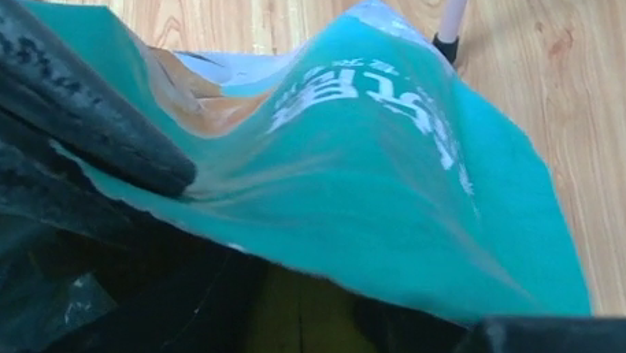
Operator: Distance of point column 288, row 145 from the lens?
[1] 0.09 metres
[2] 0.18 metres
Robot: 1
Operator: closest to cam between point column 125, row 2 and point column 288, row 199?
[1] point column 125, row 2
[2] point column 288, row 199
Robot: 2
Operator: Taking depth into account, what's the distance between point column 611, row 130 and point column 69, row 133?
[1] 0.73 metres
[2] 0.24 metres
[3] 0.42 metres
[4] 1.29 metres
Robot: 3
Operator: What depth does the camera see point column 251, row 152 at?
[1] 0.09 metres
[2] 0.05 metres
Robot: 1
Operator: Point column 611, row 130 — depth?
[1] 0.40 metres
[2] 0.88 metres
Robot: 1
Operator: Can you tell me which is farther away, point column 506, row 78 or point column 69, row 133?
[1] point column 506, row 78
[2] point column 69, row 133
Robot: 1
